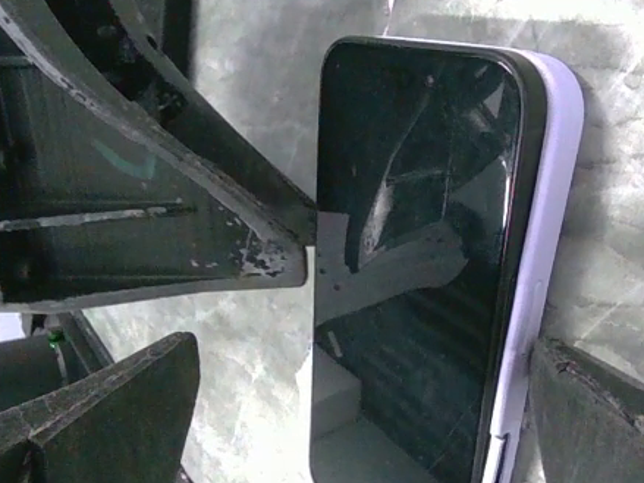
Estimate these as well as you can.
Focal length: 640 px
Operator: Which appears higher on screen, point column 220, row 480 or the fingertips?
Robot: the fingertips
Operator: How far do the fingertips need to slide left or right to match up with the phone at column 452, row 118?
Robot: 0.020 meters right
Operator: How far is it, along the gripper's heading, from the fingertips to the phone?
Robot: 0.034 meters
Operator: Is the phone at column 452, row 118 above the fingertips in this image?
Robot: yes
